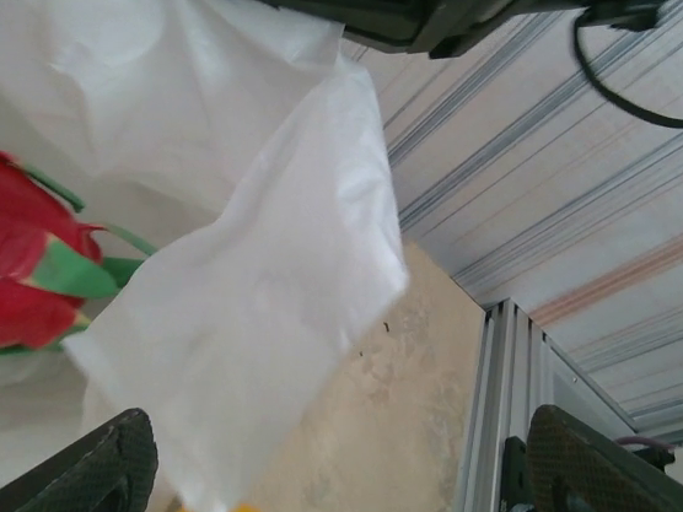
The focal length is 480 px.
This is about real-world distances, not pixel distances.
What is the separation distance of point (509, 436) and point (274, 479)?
0.946 ft

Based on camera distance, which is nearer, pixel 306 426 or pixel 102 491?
pixel 102 491

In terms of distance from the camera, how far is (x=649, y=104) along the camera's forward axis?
0.479 metres

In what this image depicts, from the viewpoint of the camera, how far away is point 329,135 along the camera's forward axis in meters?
0.136

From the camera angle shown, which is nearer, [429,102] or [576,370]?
[429,102]

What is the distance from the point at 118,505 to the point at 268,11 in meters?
0.137

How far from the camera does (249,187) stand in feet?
0.477

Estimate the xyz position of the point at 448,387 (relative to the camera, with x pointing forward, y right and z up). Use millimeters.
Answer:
(469, 105, -129)

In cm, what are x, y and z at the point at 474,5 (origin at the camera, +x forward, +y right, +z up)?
(12.4, 3.4, 6.5)

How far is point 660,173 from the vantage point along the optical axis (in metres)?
0.512

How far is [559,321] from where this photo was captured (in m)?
0.651

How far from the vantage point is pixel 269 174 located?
14.4 centimetres

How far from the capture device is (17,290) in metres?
0.196

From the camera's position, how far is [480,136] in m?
0.546

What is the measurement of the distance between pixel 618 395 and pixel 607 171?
35.4cm

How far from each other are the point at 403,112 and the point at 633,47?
9.06 inches

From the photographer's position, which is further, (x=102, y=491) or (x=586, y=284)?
(x=586, y=284)

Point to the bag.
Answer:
(253,256)
